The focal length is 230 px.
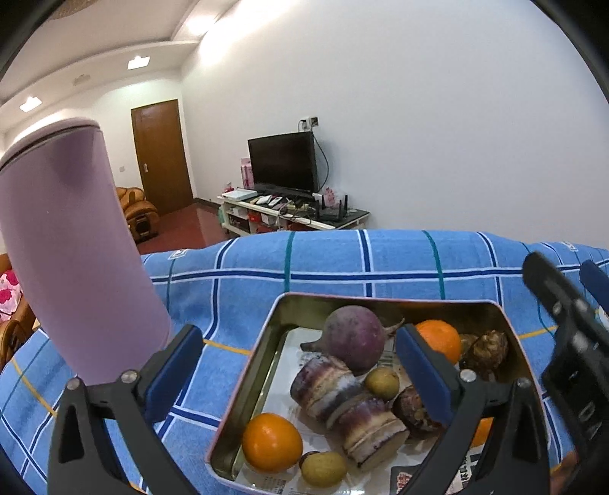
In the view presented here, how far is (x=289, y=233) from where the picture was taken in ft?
0.882

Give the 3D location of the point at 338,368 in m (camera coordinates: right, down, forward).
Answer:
(0.025, 0.067, 0.132)

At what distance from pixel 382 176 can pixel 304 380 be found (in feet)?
4.598

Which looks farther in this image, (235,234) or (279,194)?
(235,234)

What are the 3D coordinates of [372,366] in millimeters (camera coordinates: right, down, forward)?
(54, 76, 150)

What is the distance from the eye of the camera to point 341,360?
139 mm

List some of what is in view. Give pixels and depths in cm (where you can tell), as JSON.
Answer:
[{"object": "brown knobbly tuber", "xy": [488, 348], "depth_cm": 12.6}, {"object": "tall pink cylinder", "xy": [72, 251]}, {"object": "purple beet", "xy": [356, 336], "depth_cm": 14.5}, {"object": "metal tin", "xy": [266, 338], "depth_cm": 16.0}]

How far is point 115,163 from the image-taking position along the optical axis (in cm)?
267.5

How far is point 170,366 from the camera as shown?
7.2cm

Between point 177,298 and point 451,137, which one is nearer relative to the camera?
point 177,298

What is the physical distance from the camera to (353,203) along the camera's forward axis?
60.59 inches

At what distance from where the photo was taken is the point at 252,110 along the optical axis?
6.183 ft

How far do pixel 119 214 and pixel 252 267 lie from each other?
0.465ft

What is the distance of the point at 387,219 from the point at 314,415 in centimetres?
143.6

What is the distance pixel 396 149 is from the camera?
1150mm

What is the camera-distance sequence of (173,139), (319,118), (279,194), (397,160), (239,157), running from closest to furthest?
1. (397,160)
2. (319,118)
3. (279,194)
4. (239,157)
5. (173,139)

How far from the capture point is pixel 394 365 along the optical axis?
165mm

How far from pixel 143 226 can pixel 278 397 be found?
123.12 inches
